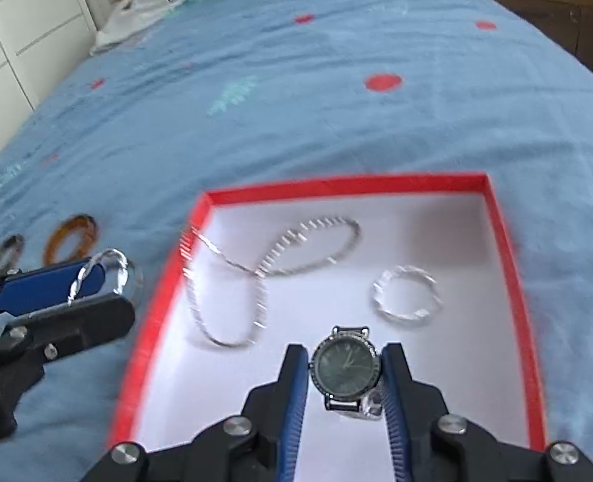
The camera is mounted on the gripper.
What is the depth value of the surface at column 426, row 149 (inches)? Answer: around 11.6 in
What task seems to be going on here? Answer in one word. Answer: Sorting
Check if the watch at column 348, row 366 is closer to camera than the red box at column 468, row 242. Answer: yep
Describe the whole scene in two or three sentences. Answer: A black gripper holds a small dark-faced watch over a shallow box with a white inside and a red rim, which also contains silvery jewelry. The box rests on a blue patterned cloth that looks like bedding. To the left, another black gripper with a blue pad is near a silvery ring-shaped piece, with brown ring-shaped items close by.
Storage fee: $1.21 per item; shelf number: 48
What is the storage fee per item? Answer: $1.21 per item
